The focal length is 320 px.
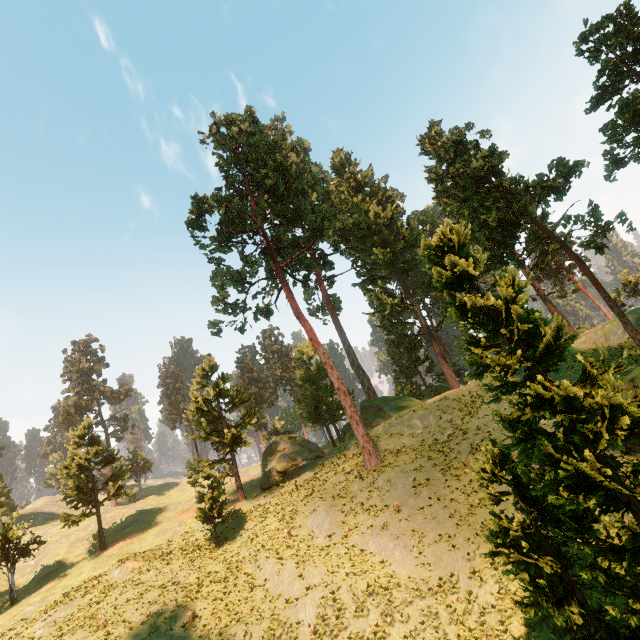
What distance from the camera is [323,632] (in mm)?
16953

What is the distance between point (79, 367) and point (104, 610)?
5484 centimetres

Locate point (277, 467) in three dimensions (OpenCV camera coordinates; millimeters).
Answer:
(-4619, 16032, 34781)

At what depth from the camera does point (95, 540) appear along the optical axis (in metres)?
37.8

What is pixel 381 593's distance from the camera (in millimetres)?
17797

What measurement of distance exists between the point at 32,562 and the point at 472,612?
1890 inches

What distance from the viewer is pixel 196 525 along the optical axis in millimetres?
32156

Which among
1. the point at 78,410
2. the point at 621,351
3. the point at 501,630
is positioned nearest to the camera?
the point at 501,630

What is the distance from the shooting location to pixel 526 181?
76.0 ft

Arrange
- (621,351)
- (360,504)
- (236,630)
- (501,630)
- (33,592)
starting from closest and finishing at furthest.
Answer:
(501,630) → (236,630) → (360,504) → (621,351) → (33,592)

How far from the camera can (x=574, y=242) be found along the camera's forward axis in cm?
5325

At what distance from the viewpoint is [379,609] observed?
17234 mm

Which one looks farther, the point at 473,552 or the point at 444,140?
the point at 444,140

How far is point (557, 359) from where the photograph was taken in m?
10.7

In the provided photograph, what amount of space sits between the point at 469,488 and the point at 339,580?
10.7m

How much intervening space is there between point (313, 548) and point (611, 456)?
19.5 m

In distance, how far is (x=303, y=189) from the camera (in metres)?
41.6

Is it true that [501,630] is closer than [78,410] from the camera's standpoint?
Yes

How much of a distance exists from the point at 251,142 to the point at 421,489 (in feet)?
146

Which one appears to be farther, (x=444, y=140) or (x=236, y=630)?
(x=444, y=140)

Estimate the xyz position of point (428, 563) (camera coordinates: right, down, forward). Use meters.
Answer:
(6.52, 14.62, 19.22)

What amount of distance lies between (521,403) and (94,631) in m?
29.1

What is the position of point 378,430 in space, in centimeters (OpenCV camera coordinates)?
(668, 1261, 3653)
